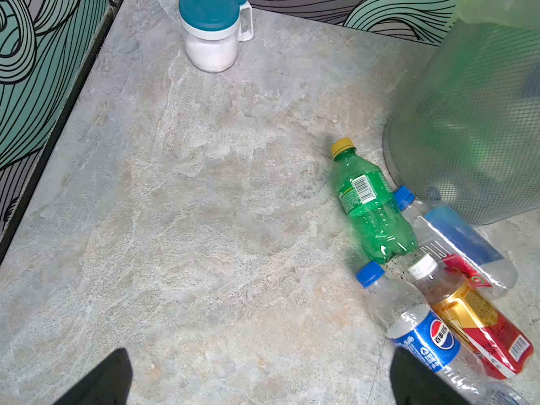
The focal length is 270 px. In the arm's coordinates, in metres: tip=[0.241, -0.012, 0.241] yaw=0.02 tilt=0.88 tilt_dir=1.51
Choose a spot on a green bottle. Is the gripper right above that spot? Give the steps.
Green bottle: at (368, 201)
Going straight down, the gripper lands at: (238, 339)
Gap right in the image ≈ 0.150 m
Gap up in the image ≈ 0.139 m
Image right, in the arm's axes = (cos(yaw), sin(yaw)) = (cos(0.02), sin(0.02)) = (1.000, 0.020)
Image up, in the arm's axes = (-sin(yaw), cos(yaw)) = (-0.020, 1.000)
Move = gap right × image right + gap up × image up = 0.150 × (1.000, 0.020) + 0.139 × (-0.020, 1.000) = (0.147, 0.142) m
New position = tip + move = (0.241, -0.012) + (0.147, 0.142) = (0.388, 0.130) m
Distance to move = √(0.147² + 0.142²) = 0.204 m
Lined up (within 0.02 m)? 0.204 ≥ 0.02, so no
